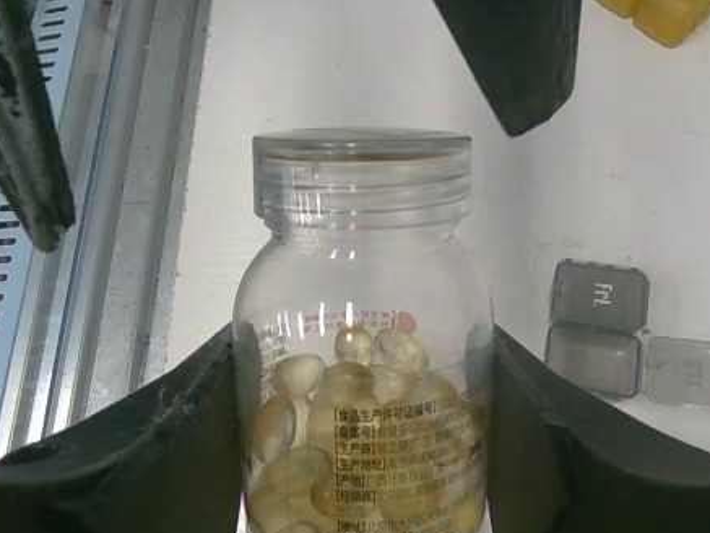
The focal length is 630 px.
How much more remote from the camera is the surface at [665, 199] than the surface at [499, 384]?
0.182 metres
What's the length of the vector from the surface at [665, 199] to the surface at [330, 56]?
0.197 metres
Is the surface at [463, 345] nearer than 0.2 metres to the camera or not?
Yes
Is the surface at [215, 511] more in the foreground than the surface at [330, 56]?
Yes
